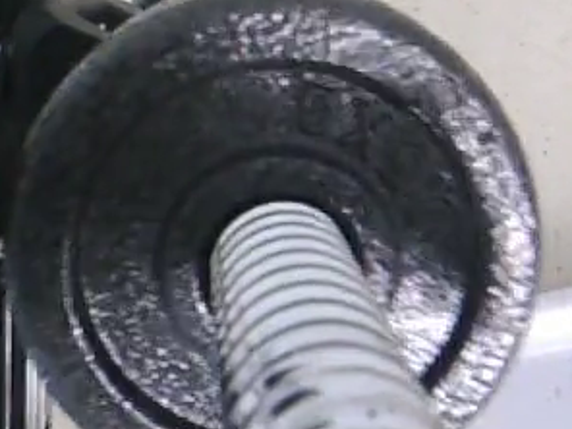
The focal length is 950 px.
Operator: Would you say point 557,128 or point 60,26 is farther from the camera?
Robot: point 557,128
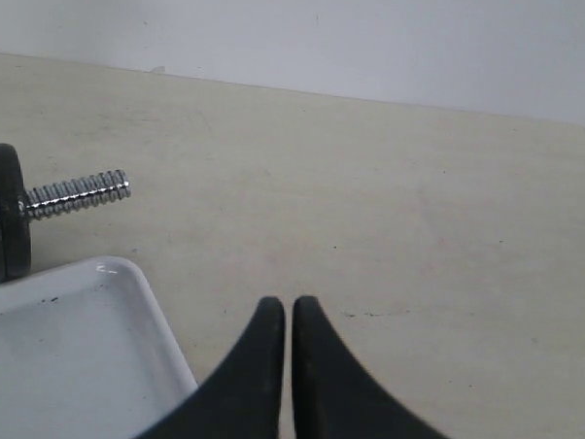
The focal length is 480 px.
Operator: Would you say point 361,354 or point 442,72 is farther from the camera?
Robot: point 442,72
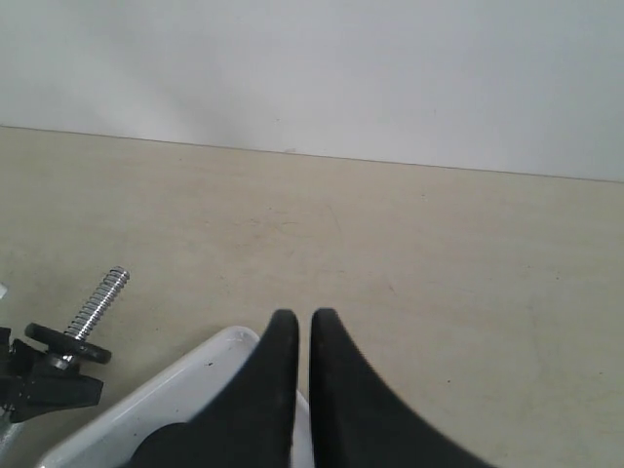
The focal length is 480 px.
Operator: Would you say point 406,30 or point 150,188 is farther from the camera?
Robot: point 150,188
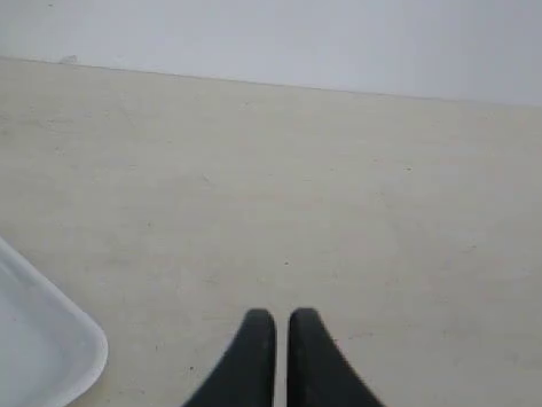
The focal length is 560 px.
Operator: Would you say point 519,235 or point 155,111 is farther from the camera?
Robot: point 155,111
